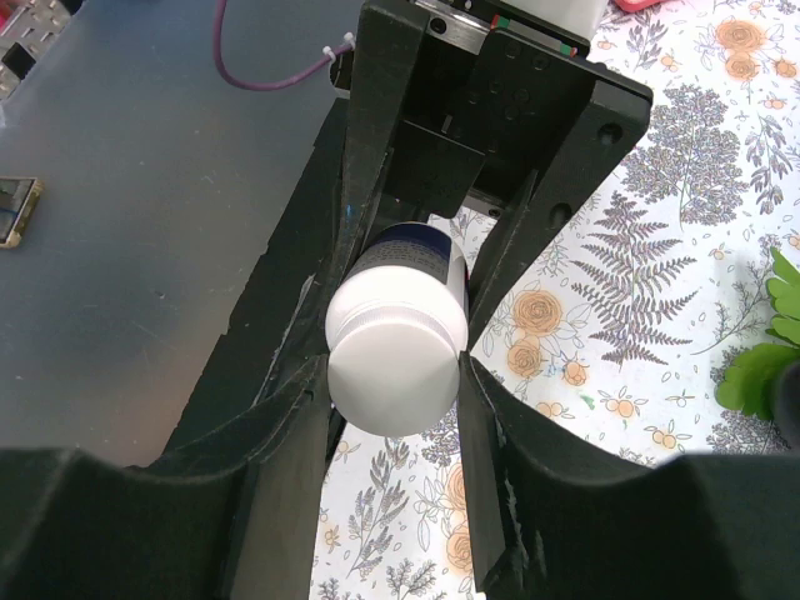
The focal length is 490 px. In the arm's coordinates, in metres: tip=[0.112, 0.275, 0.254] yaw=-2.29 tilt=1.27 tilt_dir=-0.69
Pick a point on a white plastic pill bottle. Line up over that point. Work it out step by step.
White plastic pill bottle: pixel (395, 319)
Going straight down, the gripper lands at: (395, 368)
Offset right in the picture ≈ 0.002 m
Offset up in the picture ≈ 0.008 m
Picture right, in the arm's axes = (cos(yaw), sin(yaw)) = (cos(-2.29), sin(-2.29)) = (-0.659, -0.752)
Picture up, in the arm's axes = (-sin(yaw), cos(yaw)) = (0.752, -0.659)
Move = offset right * picture right + offset up * picture up = 0.002 * (-0.659, -0.752) + 0.008 * (0.752, -0.659) = (0.005, -0.007) m
New position = tip + move = (0.112, 0.275) + (0.005, -0.007) = (0.117, 0.268) m
Distance to move = sqrt(0.005^2 + (-0.007)^2) = 0.009 m
Lined up before the move (within 0.02 m)? 0.009 < 0.02, so yes
